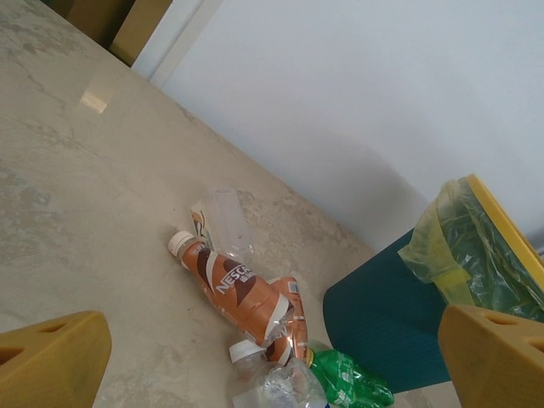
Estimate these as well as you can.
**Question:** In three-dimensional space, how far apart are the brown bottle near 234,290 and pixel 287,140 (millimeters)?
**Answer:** 433 mm

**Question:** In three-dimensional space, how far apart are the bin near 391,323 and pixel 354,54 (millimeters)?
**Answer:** 460 mm

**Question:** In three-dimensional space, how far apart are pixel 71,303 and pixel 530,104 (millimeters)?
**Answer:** 833 mm

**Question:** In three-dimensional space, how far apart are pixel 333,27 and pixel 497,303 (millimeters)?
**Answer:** 486 mm

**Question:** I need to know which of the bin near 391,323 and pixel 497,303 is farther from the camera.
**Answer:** the bin near 391,323

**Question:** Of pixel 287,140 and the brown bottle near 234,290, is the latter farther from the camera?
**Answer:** no

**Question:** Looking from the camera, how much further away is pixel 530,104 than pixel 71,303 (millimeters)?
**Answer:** 352 mm

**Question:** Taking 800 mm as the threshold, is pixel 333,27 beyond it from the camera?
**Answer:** no

